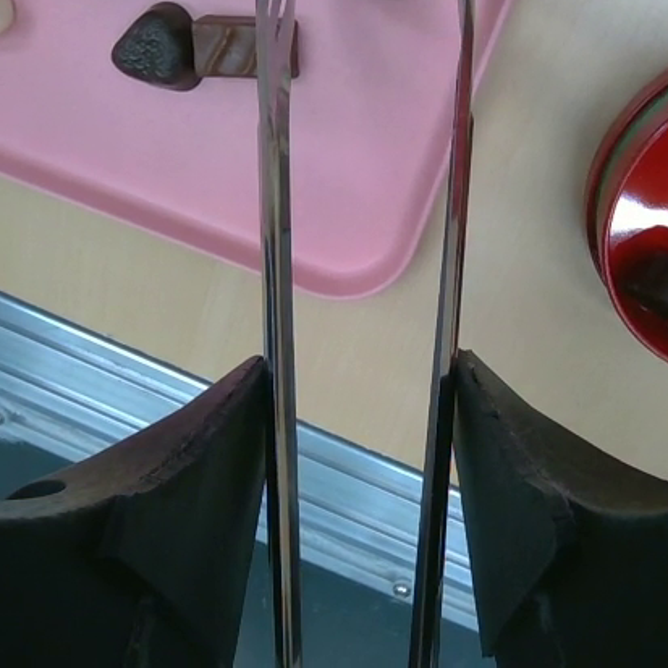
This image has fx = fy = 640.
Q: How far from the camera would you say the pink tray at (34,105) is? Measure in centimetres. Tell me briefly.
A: The pink tray at (34,105) sits 25.6 centimetres from the camera.
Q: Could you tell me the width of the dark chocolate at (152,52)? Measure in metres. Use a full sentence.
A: To grasp the dark chocolate at (152,52), the gripper must open about 0.029 metres.
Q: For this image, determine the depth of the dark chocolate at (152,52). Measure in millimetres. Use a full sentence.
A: From where the picture was taken, the dark chocolate at (152,52) is about 221 millimetres away.
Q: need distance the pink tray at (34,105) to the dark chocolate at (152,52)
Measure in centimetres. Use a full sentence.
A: The Euclidean distance from the pink tray at (34,105) to the dark chocolate at (152,52) measures 7.1 centimetres.
